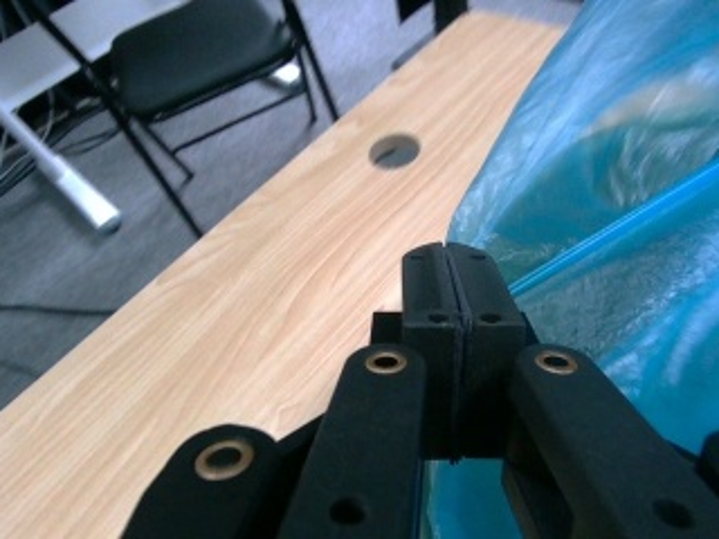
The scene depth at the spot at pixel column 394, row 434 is 5.9 centimeters.
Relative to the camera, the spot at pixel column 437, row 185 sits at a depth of 43.0 centimeters.
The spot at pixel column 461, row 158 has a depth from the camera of 44.2 centimeters.
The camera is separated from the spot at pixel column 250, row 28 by 105.5 centimeters.
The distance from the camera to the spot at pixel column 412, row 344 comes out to 8.1 centimeters.
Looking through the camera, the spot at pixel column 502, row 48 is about 52.6 centimeters away.
